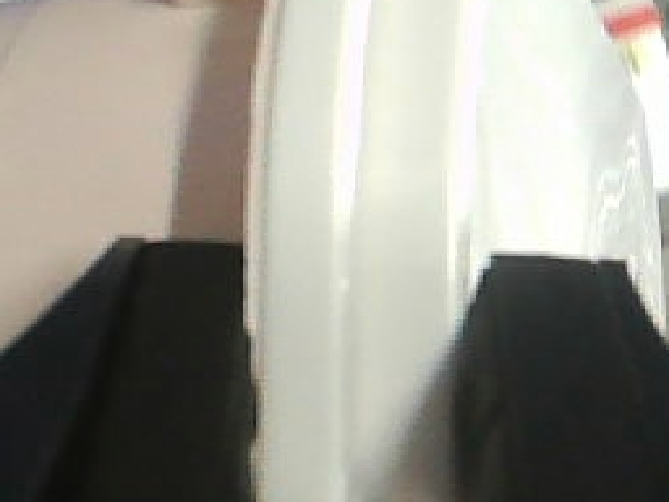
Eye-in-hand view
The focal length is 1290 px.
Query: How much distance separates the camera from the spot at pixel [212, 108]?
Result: 12.9 cm.
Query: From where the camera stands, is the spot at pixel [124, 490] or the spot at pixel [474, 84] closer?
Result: The spot at pixel [124, 490].
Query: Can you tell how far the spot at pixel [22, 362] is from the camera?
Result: 9.6 cm.
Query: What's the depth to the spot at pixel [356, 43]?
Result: 11.1 cm.
